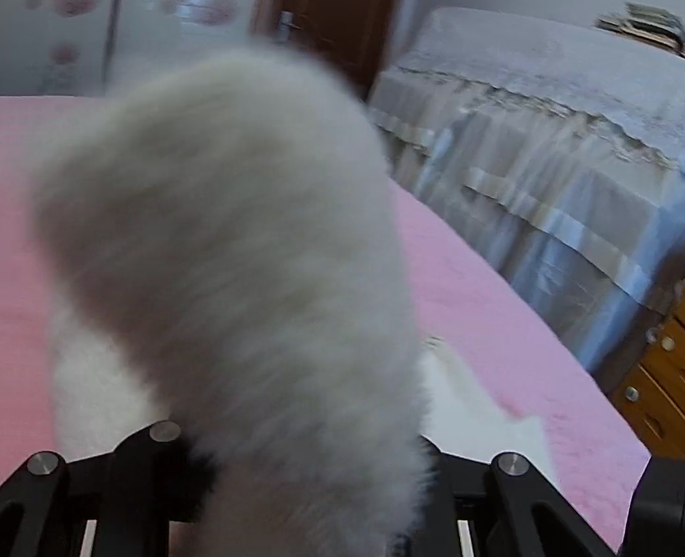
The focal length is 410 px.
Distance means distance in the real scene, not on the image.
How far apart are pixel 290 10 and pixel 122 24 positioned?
46.81 inches

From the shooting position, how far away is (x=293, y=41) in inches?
92.11

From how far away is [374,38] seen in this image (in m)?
2.54

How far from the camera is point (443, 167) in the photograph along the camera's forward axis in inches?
53.17

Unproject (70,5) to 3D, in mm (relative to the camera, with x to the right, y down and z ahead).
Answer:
(-1205, -1270, 1248)

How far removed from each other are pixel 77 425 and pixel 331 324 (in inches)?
9.63

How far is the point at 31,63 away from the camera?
1.31 meters

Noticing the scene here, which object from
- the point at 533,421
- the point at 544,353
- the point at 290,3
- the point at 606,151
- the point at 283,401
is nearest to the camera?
the point at 283,401

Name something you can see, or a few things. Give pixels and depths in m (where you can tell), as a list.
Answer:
- white fleece garment [235, 269]
- covered bed [570, 177]: 0.949 m

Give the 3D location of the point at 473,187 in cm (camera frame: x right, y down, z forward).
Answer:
(42.1, -27.7, 122.3)

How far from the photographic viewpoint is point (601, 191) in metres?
0.88

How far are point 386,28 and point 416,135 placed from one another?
64.39 inches

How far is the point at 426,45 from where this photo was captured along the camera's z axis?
1.65 m

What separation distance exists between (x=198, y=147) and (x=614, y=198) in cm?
108.2

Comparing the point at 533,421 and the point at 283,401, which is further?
the point at 533,421

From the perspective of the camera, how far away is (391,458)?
0.06 metres

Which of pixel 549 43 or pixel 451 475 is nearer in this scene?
pixel 451 475

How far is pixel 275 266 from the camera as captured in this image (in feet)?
0.20
